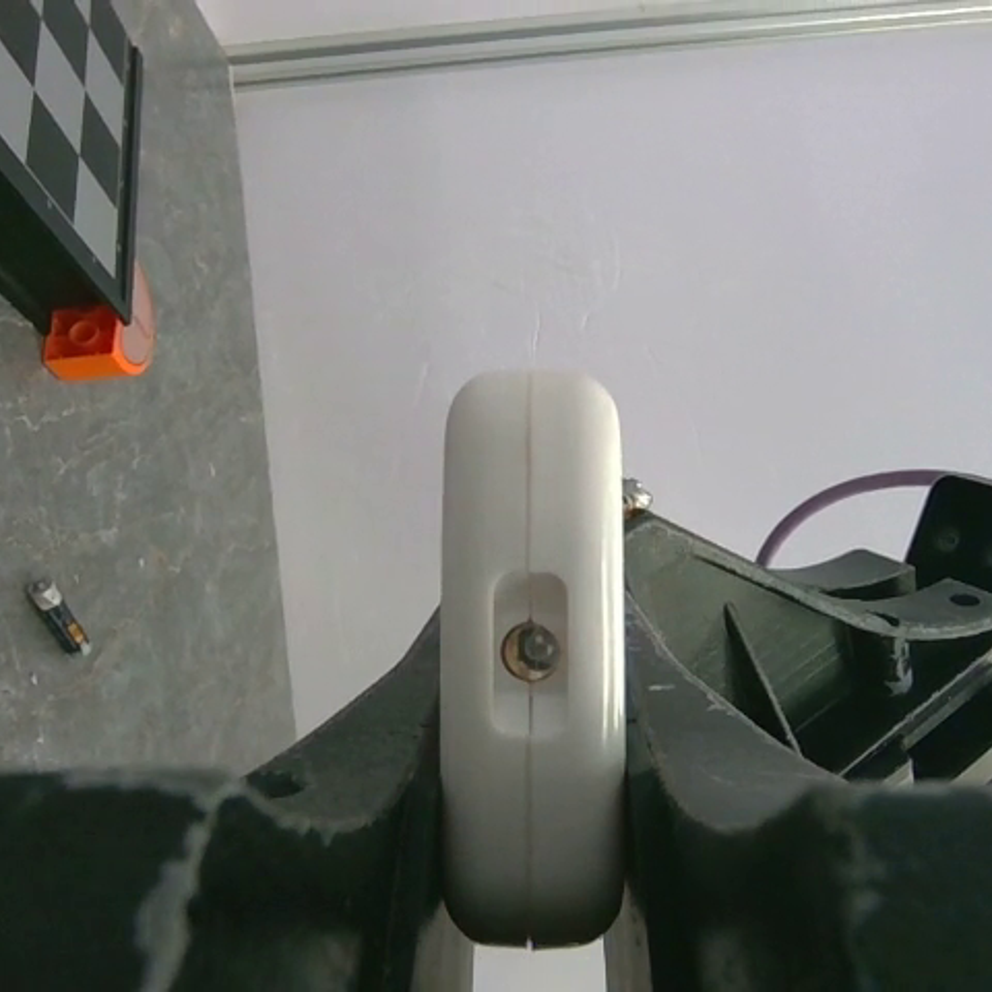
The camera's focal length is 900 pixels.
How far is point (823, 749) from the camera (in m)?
0.212
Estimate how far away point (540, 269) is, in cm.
81.9
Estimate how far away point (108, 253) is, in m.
0.381
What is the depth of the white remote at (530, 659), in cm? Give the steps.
Physical size ≈ 1.7 cm
Opposite edges: (443, 659), (623, 659)
Apparent size = 623 - 443 = 180 px
Depth = focal length * physical size / apparent size = 900 * 1.7 / 180 = 8.5 cm
